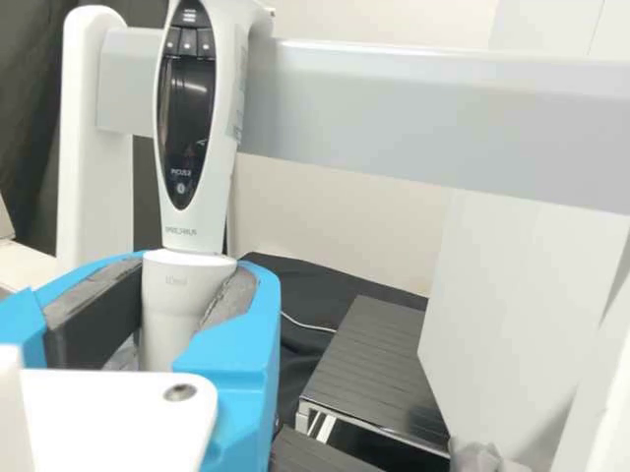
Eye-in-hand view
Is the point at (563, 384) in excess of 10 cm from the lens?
yes

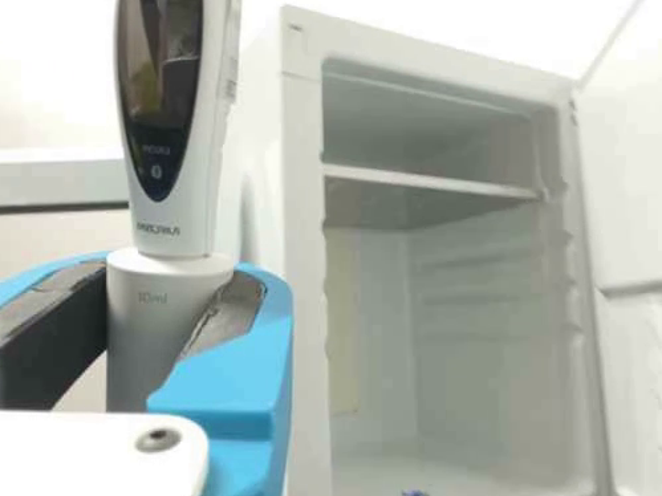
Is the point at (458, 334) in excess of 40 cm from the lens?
yes

